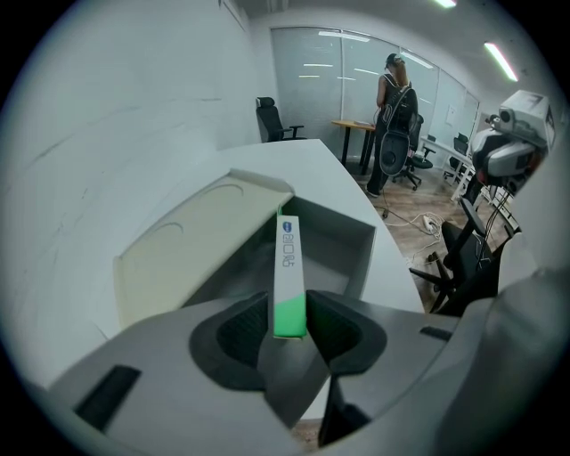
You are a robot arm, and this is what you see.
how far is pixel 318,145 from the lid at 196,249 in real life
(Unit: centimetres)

59.9 cm

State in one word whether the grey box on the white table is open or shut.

Open

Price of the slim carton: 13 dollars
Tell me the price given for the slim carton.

13 dollars

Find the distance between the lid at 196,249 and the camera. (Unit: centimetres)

10.9 cm

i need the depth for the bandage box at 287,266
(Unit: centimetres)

10.5 cm

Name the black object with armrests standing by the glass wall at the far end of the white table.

It is a black office chair.

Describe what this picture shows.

A gripper holds a slim white and green carton over a grey box on a white table, with a person standing near a glass wall in an office behind.

